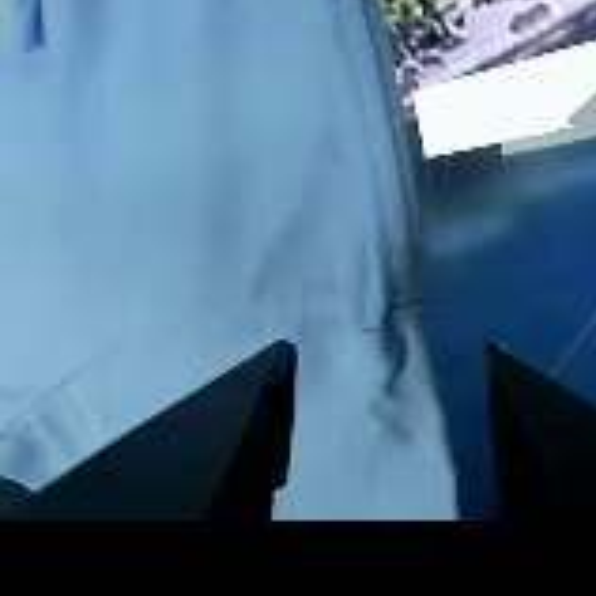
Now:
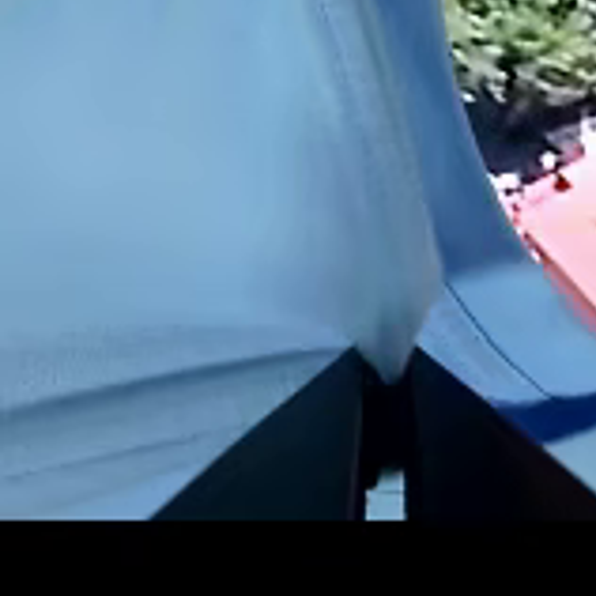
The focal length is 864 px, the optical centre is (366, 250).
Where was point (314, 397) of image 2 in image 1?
on the gripper
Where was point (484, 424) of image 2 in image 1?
on the gripper
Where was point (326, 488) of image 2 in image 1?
on the gripper
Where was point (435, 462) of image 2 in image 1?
on the gripper
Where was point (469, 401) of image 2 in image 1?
on the gripper
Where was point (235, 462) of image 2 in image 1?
on the gripper
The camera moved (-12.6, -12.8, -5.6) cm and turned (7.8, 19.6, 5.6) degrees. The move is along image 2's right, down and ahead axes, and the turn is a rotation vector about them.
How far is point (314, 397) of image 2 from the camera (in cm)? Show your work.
Same point in image 1: it moves with the camera, so can't triangulate
Estimated depth ≈ 16.4 cm
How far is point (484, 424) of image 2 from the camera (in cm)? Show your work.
Same point in image 1: it moves with the camera, so can't triangulate
Estimated depth ≈ 15.3 cm
